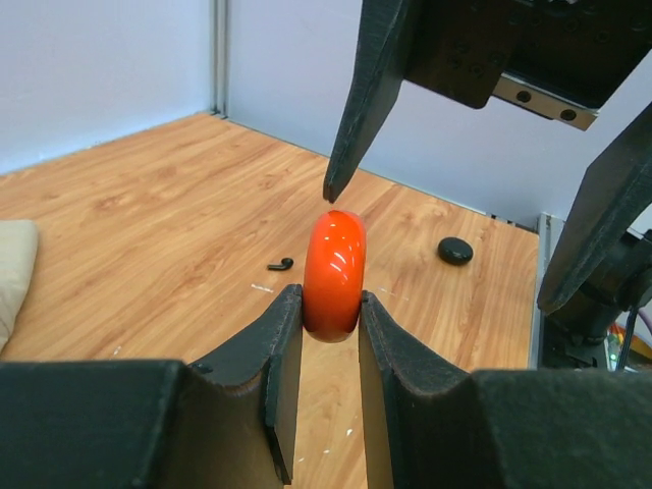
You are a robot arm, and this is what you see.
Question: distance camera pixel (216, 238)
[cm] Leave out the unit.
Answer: 51.0

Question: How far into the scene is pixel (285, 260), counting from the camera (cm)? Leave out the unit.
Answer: 48.7

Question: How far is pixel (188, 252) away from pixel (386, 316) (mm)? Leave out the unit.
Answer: 412

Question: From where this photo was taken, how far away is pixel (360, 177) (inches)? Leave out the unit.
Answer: 28.5

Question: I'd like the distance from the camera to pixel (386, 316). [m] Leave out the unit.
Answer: 0.114

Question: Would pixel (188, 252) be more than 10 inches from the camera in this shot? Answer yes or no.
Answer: Yes

